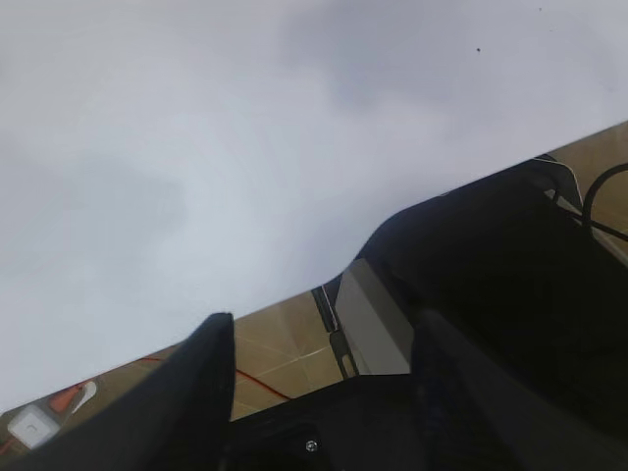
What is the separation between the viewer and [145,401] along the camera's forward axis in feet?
0.259

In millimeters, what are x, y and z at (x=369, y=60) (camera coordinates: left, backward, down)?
(-30, -269, -89)

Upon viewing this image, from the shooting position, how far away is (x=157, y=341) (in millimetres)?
289

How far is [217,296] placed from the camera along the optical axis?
0.286 meters

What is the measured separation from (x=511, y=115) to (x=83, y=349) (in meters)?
0.284

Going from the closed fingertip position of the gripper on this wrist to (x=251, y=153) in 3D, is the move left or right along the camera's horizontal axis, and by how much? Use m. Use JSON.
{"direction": "left", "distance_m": 0.038}

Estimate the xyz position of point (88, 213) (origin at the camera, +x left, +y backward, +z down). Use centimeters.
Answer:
(12.7, -27.3, -0.4)

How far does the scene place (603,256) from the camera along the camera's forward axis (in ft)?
1.916

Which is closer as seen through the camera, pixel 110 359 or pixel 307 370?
pixel 110 359

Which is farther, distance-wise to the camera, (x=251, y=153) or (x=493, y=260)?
(x=493, y=260)

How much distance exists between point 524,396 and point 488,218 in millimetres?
607

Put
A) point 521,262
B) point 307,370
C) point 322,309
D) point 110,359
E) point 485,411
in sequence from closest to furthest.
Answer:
point 485,411 → point 110,359 → point 521,262 → point 322,309 → point 307,370

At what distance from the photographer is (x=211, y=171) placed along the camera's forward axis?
0.274 meters

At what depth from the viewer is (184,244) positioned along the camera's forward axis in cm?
28.0

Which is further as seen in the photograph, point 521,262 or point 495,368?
point 521,262

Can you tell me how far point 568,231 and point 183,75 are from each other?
55.1cm

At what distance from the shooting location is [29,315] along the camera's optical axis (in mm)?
281

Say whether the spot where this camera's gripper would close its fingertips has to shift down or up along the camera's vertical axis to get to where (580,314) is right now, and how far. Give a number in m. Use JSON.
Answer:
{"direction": "down", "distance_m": 0.068}

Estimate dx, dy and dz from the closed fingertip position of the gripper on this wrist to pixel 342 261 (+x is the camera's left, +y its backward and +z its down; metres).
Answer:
(-0.015, -0.168, -0.007)

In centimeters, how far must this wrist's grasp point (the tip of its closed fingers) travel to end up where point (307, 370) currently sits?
103.9

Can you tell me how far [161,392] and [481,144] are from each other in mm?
245

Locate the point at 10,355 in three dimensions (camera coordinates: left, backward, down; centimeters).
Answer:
(17.7, -28.4, 7.9)

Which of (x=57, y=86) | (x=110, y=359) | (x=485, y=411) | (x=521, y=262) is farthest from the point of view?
(x=521, y=262)

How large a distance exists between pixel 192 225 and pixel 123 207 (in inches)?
1.55

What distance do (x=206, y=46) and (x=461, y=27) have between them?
0.141 meters

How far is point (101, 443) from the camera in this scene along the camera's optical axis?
67mm

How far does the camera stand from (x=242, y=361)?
109.9cm
